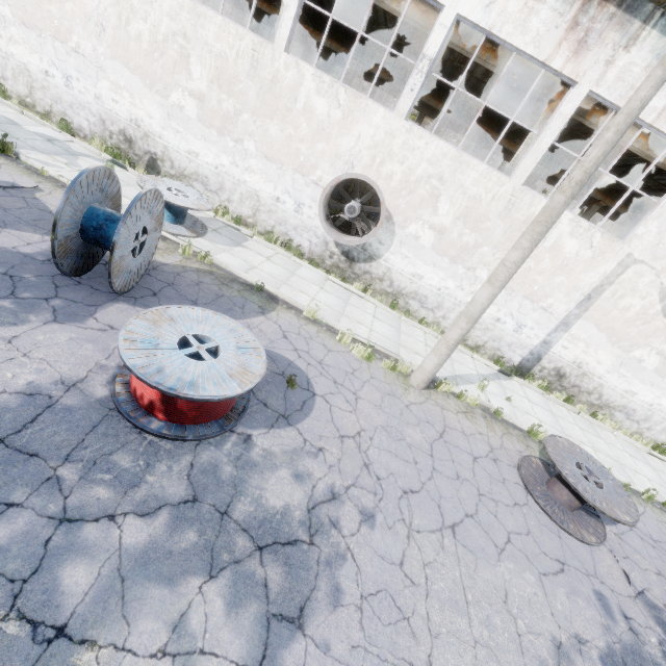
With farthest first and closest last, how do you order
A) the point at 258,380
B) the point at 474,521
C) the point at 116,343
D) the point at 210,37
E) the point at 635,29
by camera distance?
the point at 210,37
the point at 635,29
the point at 474,521
the point at 116,343
the point at 258,380

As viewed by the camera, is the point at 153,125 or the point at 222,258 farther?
the point at 153,125

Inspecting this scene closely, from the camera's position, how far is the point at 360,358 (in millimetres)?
8602

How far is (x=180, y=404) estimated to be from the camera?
455 cm

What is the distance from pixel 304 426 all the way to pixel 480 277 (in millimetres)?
8754

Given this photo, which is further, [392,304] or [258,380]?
[392,304]

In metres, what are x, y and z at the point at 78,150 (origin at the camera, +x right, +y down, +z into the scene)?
(-8.60, -6.17, 11.25)

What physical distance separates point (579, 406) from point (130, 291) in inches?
602

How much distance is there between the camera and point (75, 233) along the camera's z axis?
5699 millimetres

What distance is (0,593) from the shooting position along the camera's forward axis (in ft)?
9.34

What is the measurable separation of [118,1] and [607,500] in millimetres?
18478

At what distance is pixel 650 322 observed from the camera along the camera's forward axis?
1110 centimetres

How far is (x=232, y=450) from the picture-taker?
16.1 ft

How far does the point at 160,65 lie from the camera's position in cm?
1070

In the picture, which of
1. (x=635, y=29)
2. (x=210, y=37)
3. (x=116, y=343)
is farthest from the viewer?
(x=210, y=37)

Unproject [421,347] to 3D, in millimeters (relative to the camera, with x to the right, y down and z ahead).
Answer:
(2908, 459, 10883)

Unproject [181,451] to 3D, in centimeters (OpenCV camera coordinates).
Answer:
(-207, 161, 455)

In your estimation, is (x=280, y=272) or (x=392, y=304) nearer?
(x=280, y=272)

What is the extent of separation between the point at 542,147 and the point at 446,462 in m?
9.31

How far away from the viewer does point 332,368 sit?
768cm

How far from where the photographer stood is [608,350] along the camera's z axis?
38.6 ft

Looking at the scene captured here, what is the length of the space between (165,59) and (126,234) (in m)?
8.86

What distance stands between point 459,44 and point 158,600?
15.9 m
